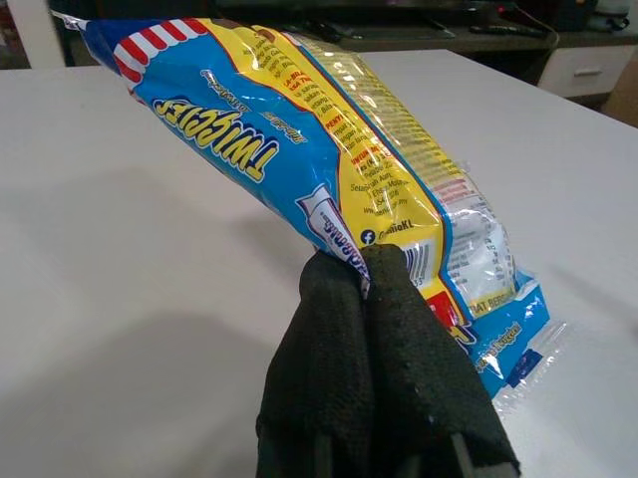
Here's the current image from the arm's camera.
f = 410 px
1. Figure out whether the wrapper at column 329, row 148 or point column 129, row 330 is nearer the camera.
The wrapper at column 329, row 148.
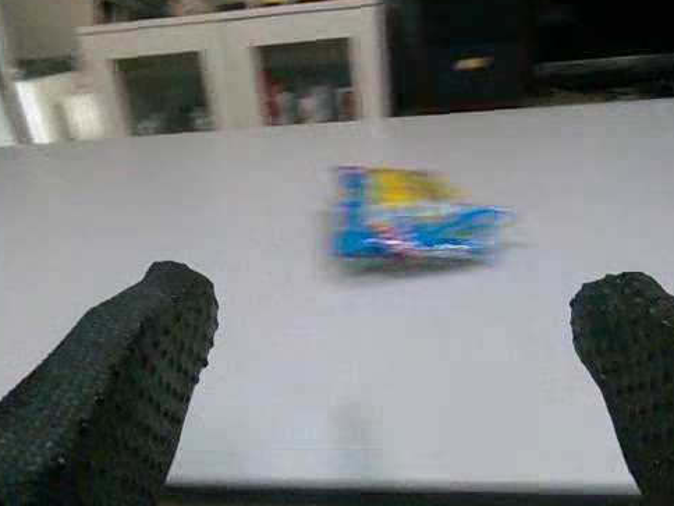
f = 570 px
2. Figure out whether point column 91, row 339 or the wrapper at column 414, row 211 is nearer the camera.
Point column 91, row 339.
